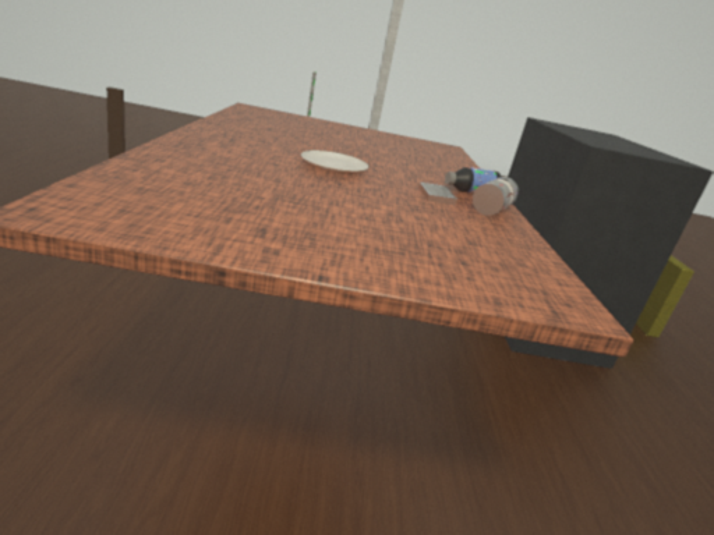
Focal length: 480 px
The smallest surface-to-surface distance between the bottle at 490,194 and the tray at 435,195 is 0.033 meters.
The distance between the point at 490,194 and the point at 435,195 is 0.113 meters.
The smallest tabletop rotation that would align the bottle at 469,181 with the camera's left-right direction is 16°.
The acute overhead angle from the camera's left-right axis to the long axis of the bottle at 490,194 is 57°.
